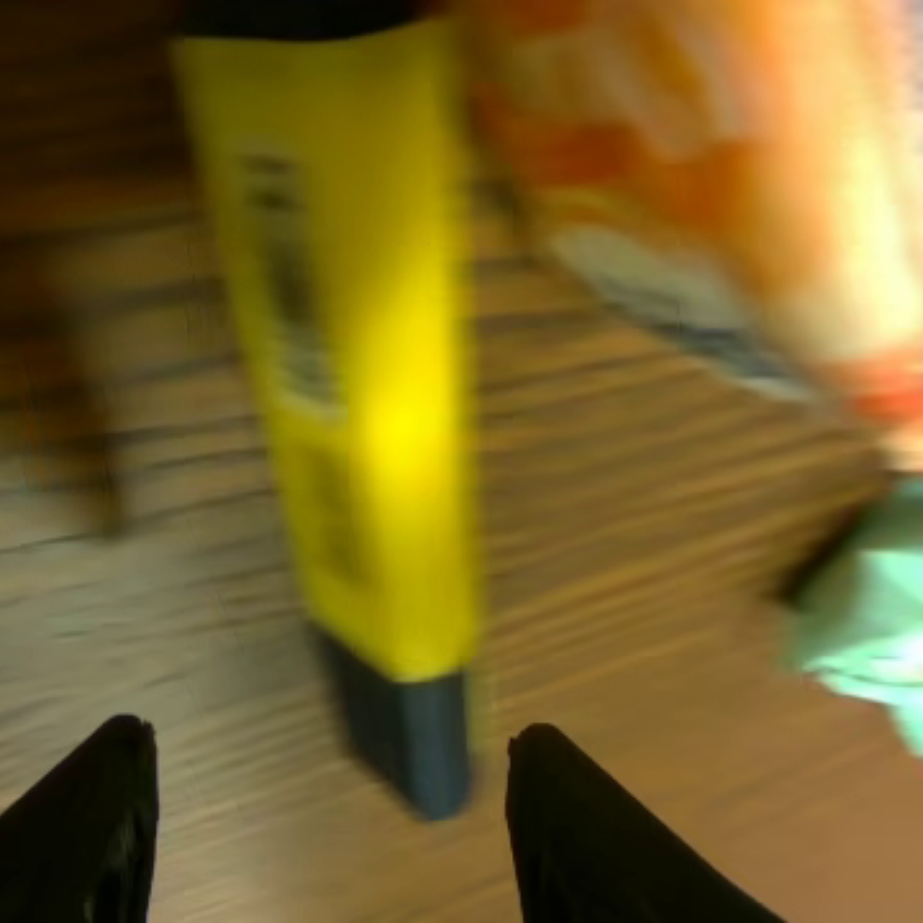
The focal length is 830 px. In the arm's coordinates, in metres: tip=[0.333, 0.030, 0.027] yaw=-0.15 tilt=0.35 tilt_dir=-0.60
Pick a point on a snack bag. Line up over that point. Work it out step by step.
Snack bag: pixel (824, 175)
Going straight down, the gripper lands at: (271, 582)
Gap right in the picture ≈ 0.027 m
Gap up in the picture ≈ 0.067 m
Picture right, in the arm's axes = (cos(yaw), sin(yaw)) = (cos(-0.15), sin(-0.15)) = (0.989, -0.149)
Picture up, in the arm's axes = (-sin(yaw), cos(yaw)) = (0.149, 0.989)
Move = gap right × picture right + gap up × picture up = 0.027 × (0.989, -0.149) + 0.067 × (0.149, 0.989) = (0.037, 0.062) m
Target = tip + move = (0.333, 0.030) + (0.037, 0.062) = (0.370, 0.092) m
Length of the move = √(0.037² + 0.062²) = 0.072 m
Lined up already (within 0.02 m)? 0.072 ≥ 0.02, so no
